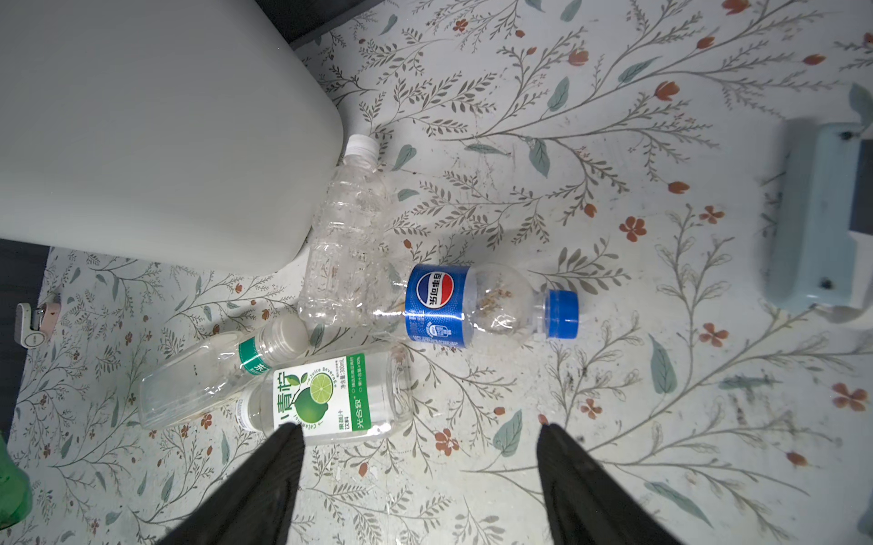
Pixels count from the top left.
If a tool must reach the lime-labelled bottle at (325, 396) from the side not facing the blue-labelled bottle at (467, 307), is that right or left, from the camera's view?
Left.
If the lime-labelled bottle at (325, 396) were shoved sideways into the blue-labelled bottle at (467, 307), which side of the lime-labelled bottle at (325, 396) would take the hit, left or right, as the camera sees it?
Right.
